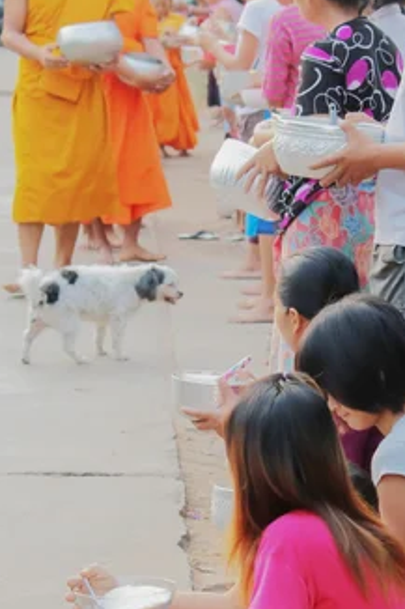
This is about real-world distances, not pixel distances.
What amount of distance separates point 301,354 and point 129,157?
11.4 metres

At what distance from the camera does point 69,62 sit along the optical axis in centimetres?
1516

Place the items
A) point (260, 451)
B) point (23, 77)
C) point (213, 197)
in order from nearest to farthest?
point (260, 451), point (23, 77), point (213, 197)

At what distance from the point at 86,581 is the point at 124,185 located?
1163cm

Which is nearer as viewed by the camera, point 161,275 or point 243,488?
point 243,488

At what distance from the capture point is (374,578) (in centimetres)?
556

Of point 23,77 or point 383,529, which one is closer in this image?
point 383,529

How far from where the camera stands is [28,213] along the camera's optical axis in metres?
15.5

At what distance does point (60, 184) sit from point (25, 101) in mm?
487

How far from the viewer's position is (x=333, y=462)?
553 centimetres

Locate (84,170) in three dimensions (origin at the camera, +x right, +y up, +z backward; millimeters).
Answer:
(-612, 694, -15645)

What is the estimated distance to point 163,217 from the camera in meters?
21.0

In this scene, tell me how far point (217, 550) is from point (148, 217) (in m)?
12.1

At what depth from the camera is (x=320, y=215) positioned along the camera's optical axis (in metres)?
9.04

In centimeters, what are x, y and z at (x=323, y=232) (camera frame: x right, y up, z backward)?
(37, 22, -908)

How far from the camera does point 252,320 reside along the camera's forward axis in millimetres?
14351

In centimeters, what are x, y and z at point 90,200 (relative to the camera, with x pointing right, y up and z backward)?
(-58, 54, -1568)

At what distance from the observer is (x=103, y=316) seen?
1296 cm

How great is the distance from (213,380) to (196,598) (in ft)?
6.32

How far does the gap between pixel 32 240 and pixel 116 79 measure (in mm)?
2347

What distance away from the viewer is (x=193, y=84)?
141 feet

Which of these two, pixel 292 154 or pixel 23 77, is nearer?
pixel 292 154

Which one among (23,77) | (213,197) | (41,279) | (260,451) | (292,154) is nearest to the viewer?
(260,451)
